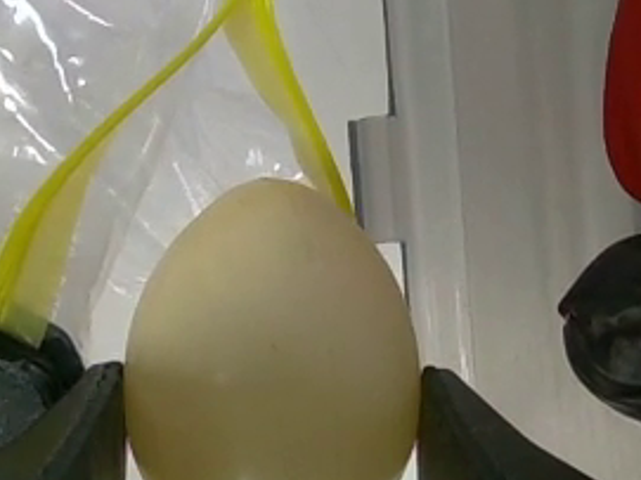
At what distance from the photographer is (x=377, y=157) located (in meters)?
0.243

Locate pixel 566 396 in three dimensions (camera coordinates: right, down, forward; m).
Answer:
(0.084, 0.053, 0.318)

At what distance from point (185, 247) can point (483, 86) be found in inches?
8.45

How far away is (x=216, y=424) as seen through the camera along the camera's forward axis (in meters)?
0.126

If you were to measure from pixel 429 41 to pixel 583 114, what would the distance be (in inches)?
3.54

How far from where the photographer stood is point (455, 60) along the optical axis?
33.6cm

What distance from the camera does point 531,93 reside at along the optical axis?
318mm

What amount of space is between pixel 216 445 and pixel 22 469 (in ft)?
0.111

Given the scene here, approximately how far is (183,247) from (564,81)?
0.208 metres

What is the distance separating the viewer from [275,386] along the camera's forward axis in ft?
0.413

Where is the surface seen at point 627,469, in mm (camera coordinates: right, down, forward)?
(101, 76, 306)

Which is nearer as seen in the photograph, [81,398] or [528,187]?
[81,398]

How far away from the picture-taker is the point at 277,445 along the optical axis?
12.6cm

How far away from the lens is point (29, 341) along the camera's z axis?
0.449 feet

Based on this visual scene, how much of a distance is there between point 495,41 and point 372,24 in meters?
0.053

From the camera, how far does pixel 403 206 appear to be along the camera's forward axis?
9.70 inches

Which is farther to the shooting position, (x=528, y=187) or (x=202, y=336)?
(x=528, y=187)

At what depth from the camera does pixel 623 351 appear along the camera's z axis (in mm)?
249

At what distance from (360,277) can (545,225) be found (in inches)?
7.80

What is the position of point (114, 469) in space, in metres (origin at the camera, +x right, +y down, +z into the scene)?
(-0.028, 0.031, 0.123)

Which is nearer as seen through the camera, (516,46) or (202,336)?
(202,336)
